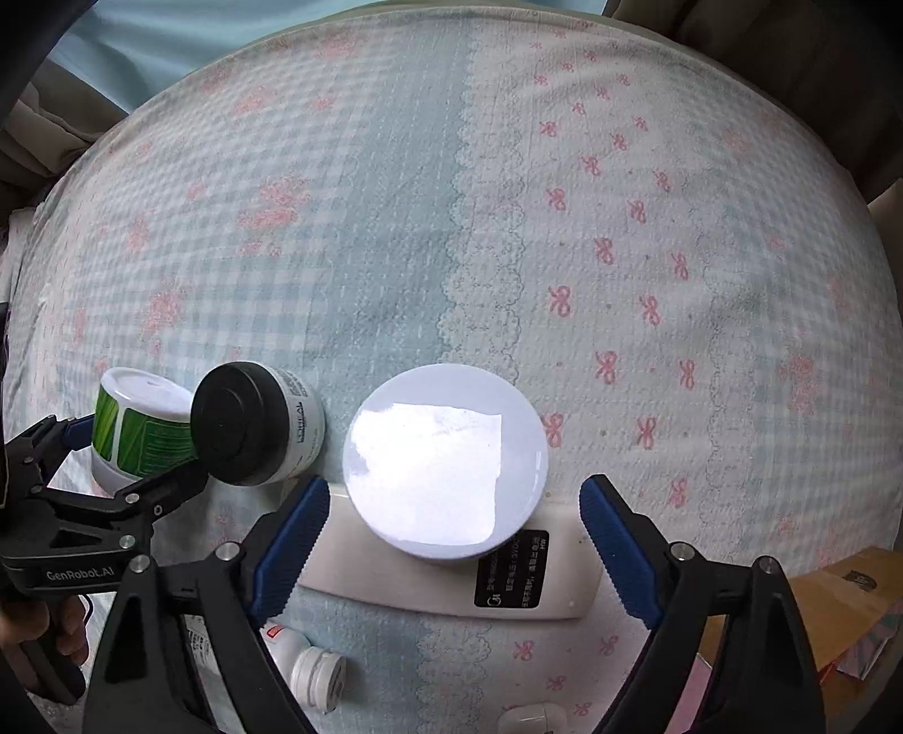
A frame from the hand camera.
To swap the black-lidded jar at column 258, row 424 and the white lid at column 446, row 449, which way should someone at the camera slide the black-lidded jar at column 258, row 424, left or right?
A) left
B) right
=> B
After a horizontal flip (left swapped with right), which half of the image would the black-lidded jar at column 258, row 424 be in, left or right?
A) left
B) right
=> B
